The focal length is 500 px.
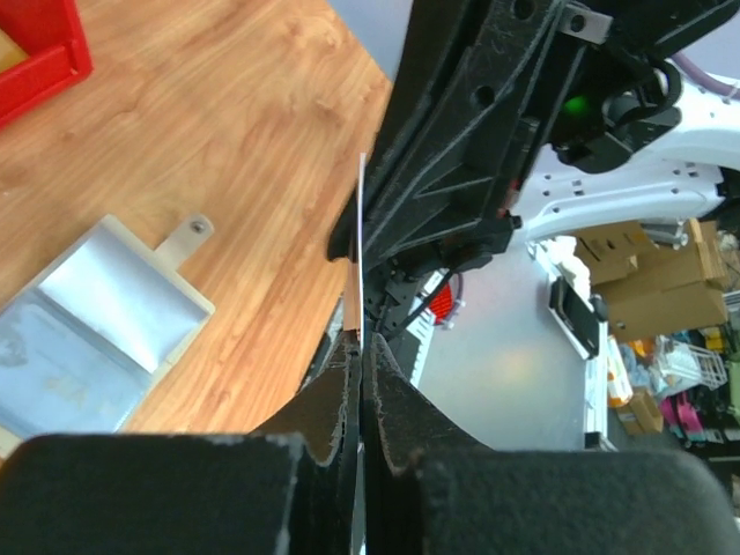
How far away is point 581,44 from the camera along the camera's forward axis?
0.644ft

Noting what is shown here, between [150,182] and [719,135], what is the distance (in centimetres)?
42.0

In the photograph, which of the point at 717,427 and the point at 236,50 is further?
the point at 717,427

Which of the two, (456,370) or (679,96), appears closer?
(679,96)

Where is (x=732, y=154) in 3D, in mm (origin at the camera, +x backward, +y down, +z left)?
(-374, -92, -272)

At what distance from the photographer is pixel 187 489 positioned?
1.21 inches

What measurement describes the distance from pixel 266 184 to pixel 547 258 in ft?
1.913

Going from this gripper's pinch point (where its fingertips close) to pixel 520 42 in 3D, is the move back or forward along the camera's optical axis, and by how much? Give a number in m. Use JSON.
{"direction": "forward", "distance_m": 0.030}

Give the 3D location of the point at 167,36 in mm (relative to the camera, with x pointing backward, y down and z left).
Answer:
(-445, -216, 182)

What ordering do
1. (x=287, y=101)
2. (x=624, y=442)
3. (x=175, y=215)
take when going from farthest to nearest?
(x=624, y=442) → (x=287, y=101) → (x=175, y=215)

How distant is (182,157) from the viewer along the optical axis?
0.420m

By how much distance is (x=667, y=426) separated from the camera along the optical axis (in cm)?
380.3

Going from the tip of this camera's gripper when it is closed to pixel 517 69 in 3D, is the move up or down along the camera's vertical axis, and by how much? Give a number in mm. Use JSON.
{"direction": "up", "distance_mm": 95}

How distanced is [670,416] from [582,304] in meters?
3.618

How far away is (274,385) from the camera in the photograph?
420 millimetres

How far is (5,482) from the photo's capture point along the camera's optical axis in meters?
0.031

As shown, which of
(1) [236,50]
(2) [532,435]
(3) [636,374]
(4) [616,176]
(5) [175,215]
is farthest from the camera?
(3) [636,374]

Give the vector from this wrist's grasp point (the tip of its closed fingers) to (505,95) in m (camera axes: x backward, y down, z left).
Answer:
(-0.050, -0.091, -0.057)

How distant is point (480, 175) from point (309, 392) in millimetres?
152

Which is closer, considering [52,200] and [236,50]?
[52,200]

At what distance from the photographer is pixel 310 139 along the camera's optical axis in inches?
21.43

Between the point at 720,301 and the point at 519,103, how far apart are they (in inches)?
118.37

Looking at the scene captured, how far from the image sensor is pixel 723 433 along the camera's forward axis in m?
3.667

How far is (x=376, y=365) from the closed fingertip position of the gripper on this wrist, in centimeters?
3.7

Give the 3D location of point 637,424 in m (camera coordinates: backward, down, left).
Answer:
(-3.308, 0.983, -1.782)

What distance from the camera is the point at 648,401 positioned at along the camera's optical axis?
11.011 ft

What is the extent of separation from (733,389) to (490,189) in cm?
430.7
